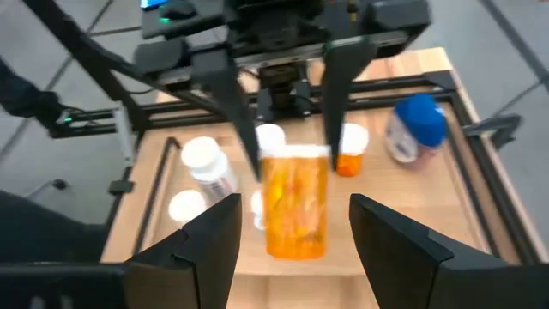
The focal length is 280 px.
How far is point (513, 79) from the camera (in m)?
1.675
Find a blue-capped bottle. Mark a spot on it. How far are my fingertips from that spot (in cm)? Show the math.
Where the fingertips would meet: pixel (299, 204), depth ≈ 10.9 cm
Blue-capped bottle: pixel (416, 127), depth ≈ 31.4 cm
Forward = object depth - fingertip depth = 31.4 - 10.9 = 20.5 cm
Right of the fingertips ≈ 15.4 cm
Down from the fingertips ≈ -5.2 cm
Total distance = √(forward² + right² + down²) = √(20.5² + 15.4² + (-5.2)²) = 26.2 cm
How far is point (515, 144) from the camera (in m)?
1.436
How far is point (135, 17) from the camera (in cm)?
278.3
